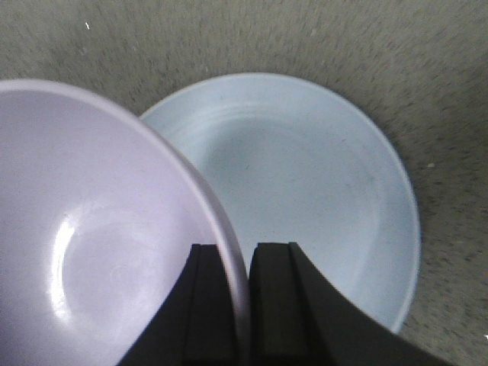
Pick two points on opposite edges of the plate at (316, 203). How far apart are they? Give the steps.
True size ≈ 20.1 cm
Edges: (227, 76), (401, 323)
Size in pixels = sqrt((401 - 227)^2 + (323 - 76)^2) = 302 px
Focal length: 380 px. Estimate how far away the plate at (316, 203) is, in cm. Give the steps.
Depth = focal length * true size / size in pixels = 380 * 20.1 / 302 = 25.3 cm
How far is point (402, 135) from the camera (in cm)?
27.4
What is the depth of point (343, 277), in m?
0.24
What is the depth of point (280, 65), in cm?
31.5
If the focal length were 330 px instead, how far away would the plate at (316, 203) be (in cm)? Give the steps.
Depth = focal length * true size / size in pixels = 330 * 20.1 / 302 = 22.0 cm
